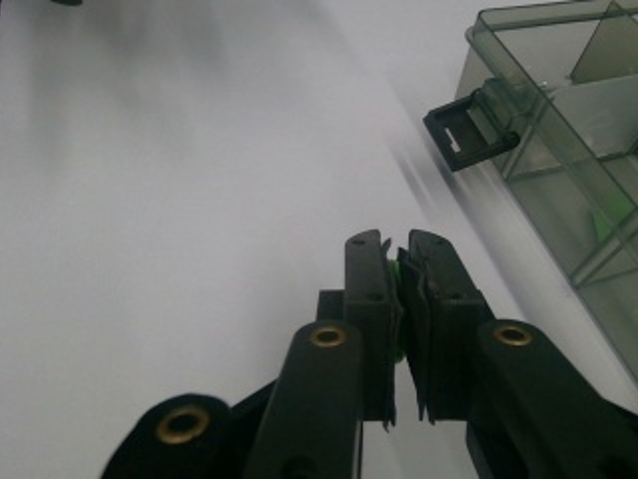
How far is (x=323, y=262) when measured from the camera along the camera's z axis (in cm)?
14.6

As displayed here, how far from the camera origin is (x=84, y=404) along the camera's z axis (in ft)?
0.401

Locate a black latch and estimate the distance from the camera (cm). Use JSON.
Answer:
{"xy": [467, 126], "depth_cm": 15.3}

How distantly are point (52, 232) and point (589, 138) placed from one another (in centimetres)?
19.6

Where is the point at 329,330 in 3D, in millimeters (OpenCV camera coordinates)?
(2, 15, 71)

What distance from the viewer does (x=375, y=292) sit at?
79 mm

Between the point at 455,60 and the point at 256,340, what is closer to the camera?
the point at 256,340

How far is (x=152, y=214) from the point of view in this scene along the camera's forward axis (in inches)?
6.19

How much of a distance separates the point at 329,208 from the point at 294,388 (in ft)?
0.345

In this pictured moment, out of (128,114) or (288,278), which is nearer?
(288,278)

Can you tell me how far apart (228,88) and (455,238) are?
0.390ft

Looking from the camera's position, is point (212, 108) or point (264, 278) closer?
point (264, 278)

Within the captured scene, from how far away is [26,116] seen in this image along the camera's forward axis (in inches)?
7.27

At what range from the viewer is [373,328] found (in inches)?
3.00

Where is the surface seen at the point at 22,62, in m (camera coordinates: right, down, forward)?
(-0.131, -0.078, 0.204)

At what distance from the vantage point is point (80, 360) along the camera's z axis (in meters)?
0.129

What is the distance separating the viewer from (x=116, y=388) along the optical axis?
0.408 feet

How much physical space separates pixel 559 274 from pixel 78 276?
6.26 inches
